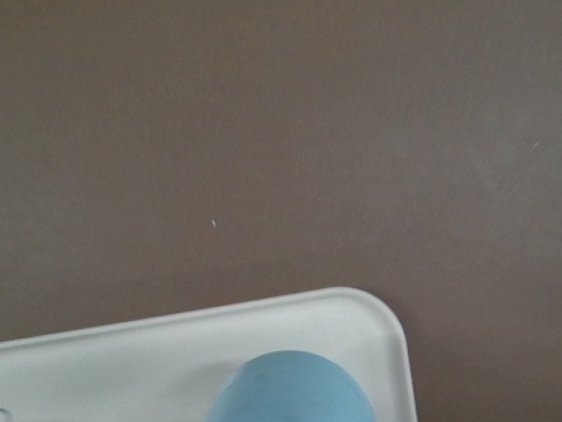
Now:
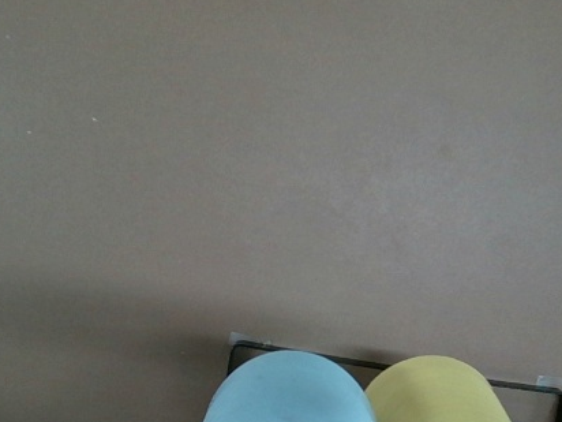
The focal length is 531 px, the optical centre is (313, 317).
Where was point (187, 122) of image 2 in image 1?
out of view
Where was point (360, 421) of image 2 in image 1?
moved
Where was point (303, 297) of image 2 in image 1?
out of view
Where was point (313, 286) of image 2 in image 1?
out of view
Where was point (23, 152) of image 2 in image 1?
[533, 172]
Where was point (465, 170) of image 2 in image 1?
out of view
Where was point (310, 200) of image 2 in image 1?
out of view
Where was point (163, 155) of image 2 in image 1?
out of view
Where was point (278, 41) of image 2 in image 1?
out of view
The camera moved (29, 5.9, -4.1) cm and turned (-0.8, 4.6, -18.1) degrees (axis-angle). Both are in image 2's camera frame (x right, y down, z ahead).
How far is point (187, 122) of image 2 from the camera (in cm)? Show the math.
In image 1: out of view, so can't triangulate
Depth by eye ≈ 32.7 cm
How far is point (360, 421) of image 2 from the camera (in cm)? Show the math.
In image 1: it moved, so can't triangulate
Depth by eye ≈ 17.1 cm
